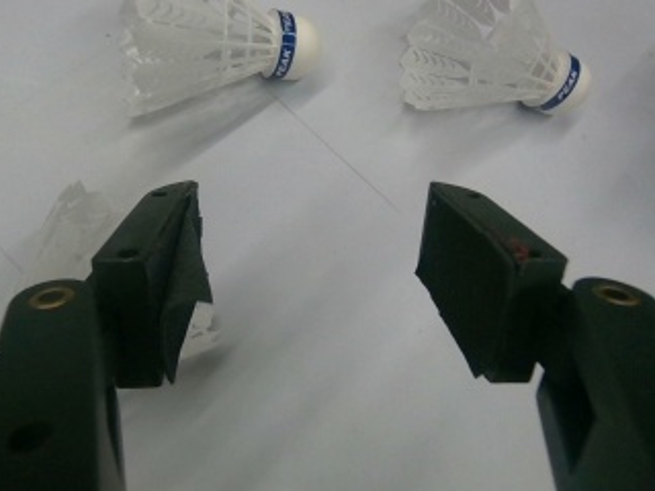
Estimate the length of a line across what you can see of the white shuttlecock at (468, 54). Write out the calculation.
Physical size ≈ 7.1 cm
Edge pixels: (408, 52), (576, 58)
Apparent size = √((576 - 408)² + (58 - 52)²) = 168 px
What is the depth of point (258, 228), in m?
0.175
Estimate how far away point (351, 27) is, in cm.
21.4
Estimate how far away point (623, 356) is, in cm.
6.2
